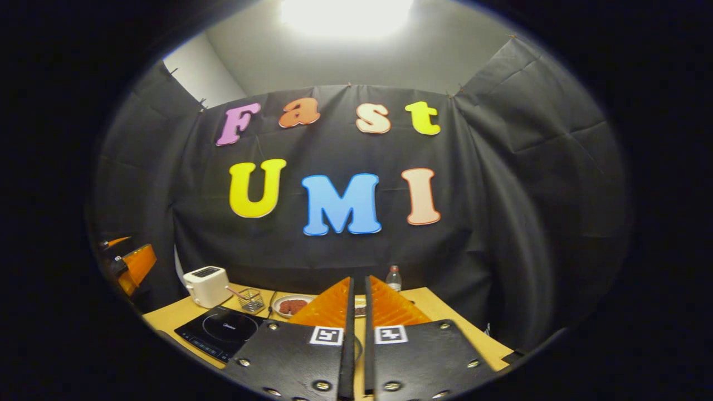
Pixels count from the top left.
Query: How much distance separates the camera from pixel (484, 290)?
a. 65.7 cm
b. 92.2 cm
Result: a
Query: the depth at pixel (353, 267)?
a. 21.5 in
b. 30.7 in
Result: b
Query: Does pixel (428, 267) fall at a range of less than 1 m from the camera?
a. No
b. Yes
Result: b
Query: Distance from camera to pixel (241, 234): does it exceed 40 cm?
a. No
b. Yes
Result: b
